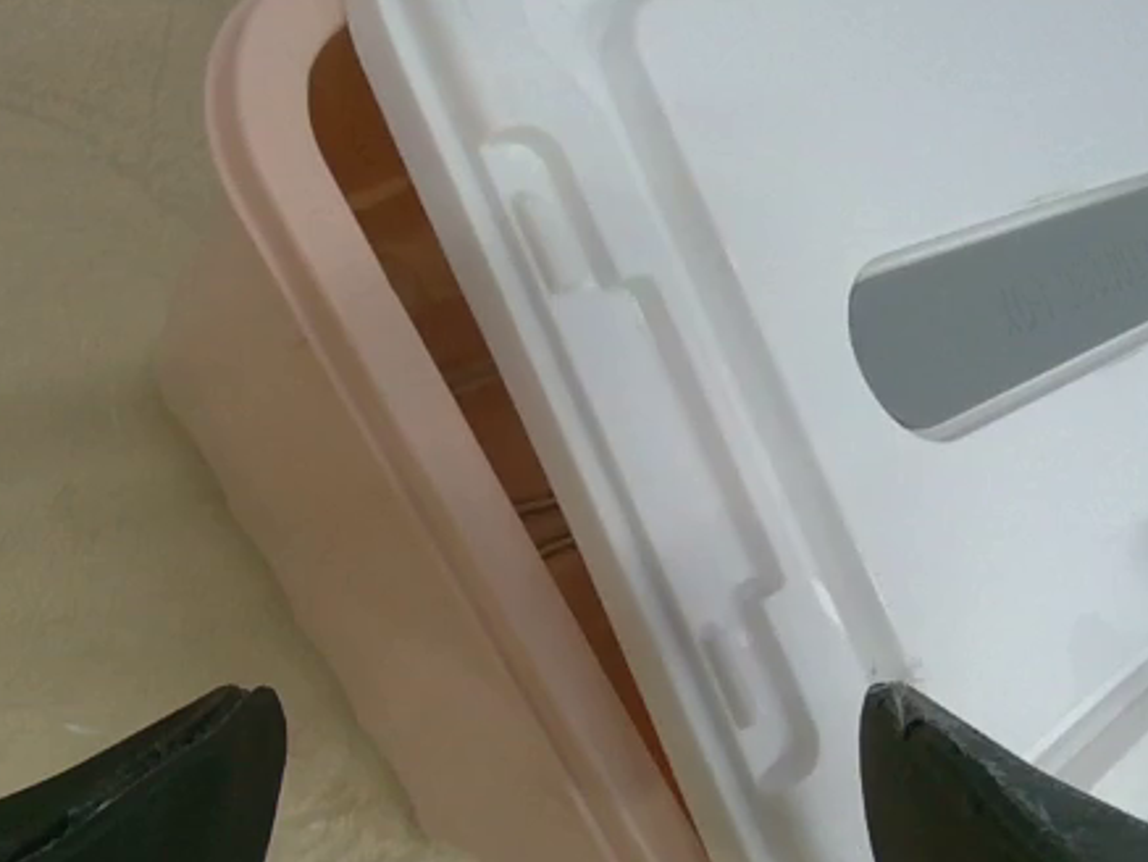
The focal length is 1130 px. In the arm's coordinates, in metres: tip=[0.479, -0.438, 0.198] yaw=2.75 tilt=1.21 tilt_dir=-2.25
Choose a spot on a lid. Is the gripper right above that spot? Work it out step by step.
Lid: pixel (968, 424)
Going straight down, the gripper lands at: (169, 774)
Error right in the picture ~ 0.094 m
Error up in the picture ~ 0.063 m
Picture right, in the arm's axes = (cos(yaw), sin(yaw)) = (cos(2.75), sin(2.75)) = (-0.924, 0.382)
Picture up, in the arm's axes = (-sin(yaw), cos(yaw)) = (-0.382, -0.924)
Move = error right * picture right + error up * picture up = 0.094 * (-0.924, 0.382) + 0.063 * (-0.382, -0.924) = (-0.111, -0.022) m
New position = tip + move = (0.479, -0.438) + (-0.111, -0.022) = (0.368, -0.460) m
Distance to move = sqrt((-0.111)**2 + (-0.022)**2) = 0.113 m
Lined up (within 0.02 m)? 0.113 >= 0.02, so no
